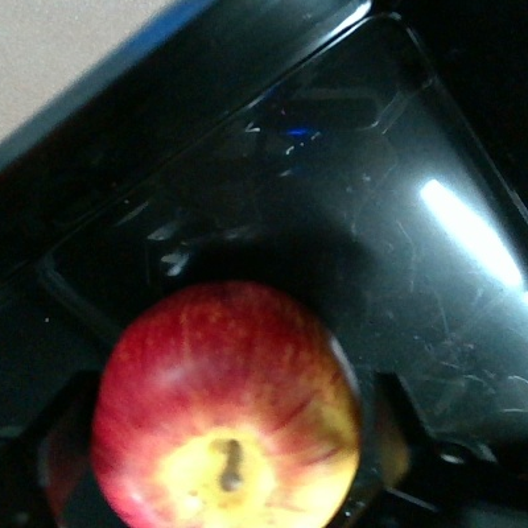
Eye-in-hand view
Please estimate the fingertips' distance from the apple. (in cm) Just the number.
4.7
